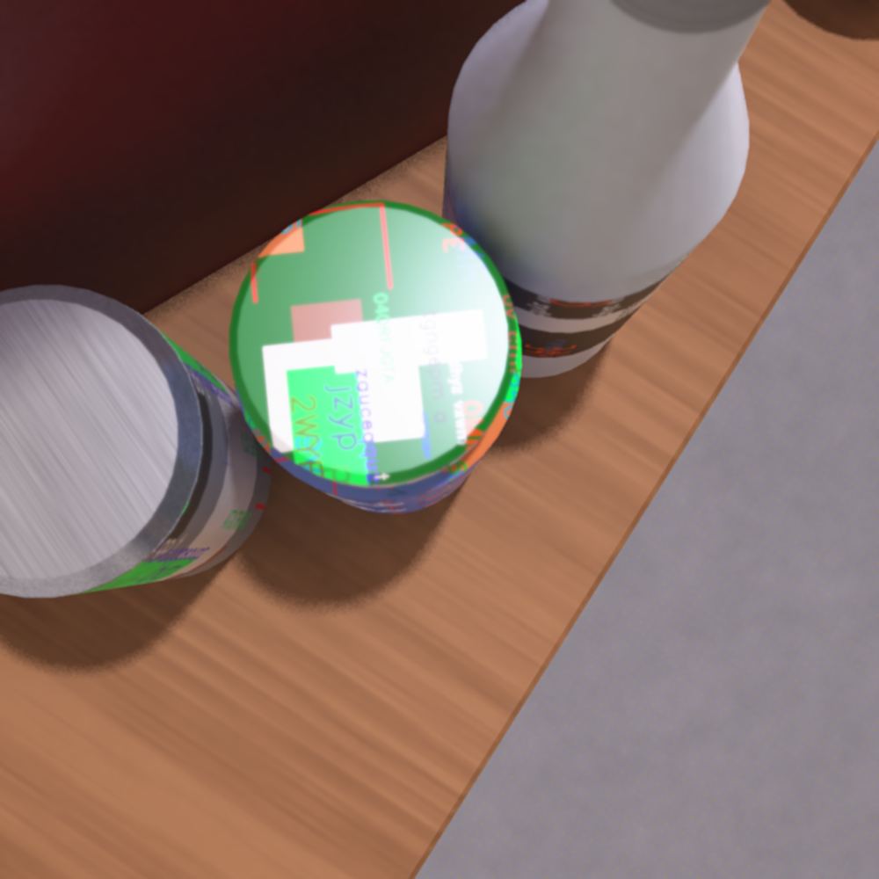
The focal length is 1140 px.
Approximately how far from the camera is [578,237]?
213 mm

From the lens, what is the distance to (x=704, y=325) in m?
0.364

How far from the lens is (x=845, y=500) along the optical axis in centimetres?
117.9

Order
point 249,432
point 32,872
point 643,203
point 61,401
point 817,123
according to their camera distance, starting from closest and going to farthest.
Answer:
1. point 643,203
2. point 61,401
3. point 249,432
4. point 32,872
5. point 817,123

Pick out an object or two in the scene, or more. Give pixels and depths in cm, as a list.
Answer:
- can (114,450): 23.6 cm

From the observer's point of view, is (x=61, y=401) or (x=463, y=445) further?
(x=61, y=401)

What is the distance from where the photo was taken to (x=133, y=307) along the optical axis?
350 millimetres

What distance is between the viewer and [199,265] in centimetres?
34.9

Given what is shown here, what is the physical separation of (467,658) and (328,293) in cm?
16.9

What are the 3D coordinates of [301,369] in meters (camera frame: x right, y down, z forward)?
(-0.026, -0.013, 0.216)

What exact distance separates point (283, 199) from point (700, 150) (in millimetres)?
169

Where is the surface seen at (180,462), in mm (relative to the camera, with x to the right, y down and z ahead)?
(-54, 5, 237)

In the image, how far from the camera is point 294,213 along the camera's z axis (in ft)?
1.160

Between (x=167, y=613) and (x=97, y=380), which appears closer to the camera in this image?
(x=97, y=380)

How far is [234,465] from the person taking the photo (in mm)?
283

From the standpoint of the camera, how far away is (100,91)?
0.222m

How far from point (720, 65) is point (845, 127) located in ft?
0.752

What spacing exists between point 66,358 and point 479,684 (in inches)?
6.83
